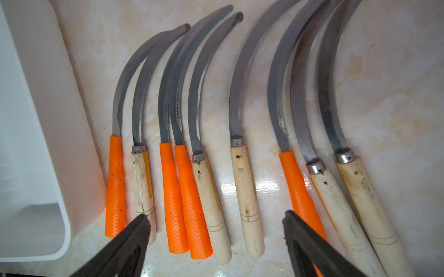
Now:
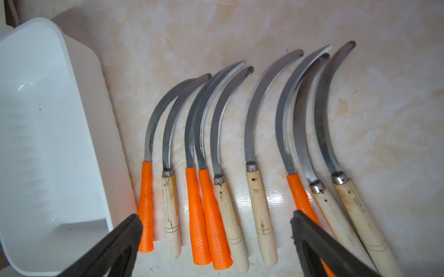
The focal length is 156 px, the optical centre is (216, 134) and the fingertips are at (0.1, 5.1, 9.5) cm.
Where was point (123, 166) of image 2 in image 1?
[89, 141]
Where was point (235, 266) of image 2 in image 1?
[215, 256]
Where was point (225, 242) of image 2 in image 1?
[204, 229]
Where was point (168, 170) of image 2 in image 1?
[139, 146]
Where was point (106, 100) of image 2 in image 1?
[65, 61]
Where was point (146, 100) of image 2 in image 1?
[112, 60]
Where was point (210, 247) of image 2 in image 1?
[187, 234]
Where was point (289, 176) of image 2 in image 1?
[282, 153]
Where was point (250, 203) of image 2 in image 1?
[234, 185]
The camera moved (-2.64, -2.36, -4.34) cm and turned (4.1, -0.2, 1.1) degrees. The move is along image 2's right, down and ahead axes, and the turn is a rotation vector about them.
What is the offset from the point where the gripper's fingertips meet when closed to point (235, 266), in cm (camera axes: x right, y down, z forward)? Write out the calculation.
Match in image 1: (215, 256)
Lens distortion: small
Without the rotation = (215, 256) rotated by (-4.1, 0.2, -1.1) degrees = (218, 275)
Shift in x = 218 - 235 = -17 px
Pixels from centre = 218 - 216 = 2 px
Depth = (focal length * move right - pixels from centre * move ahead) / shift = (156 * (-2.64) - 2 * (-4.34)) / (-17) = (-411.84 - (-8.68)) / (-17) = -403.16 / (-17) = 23.7 cm
Right of the camera ~ 2.9 cm
Down from the camera ~ 18.8 cm
From the fingertips = (right, down, depth) - fingertips = (2.9, 18.8, 23.7) - (0.1, 5.1, 9.5) = (2.8, 13.7, 14.2) cm
Between the fingers? no
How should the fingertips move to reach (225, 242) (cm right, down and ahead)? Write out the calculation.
Match in image 1: (204, 229)
Lens distortion: small
Without the rotation = (204, 229) rotated by (-4.1, 0.2, -1.1) degrees = (206, 245)
Shift in x = 206 - 225 = -19 px
Pixels from centre = 206 - 216 = -10 px
Depth = (focal length * move right - pixels from centre * move ahead) / shift = (156 * (-2.64) - (-10) * (-4.34)) / (-19) = (-411.84 - 43.4) / (-19) = -455.24 / (-19) = 24.0 cm
Right of the camera ~ 1.3 cm
Down from the camera ~ 15.7 cm
From the fingertips = (right, down, depth) - fingertips = (1.3, 15.7, 24.0) - (0.1, 5.1, 9.5) = (1.2, 10.6, 14.5) cm
Between the fingers? no
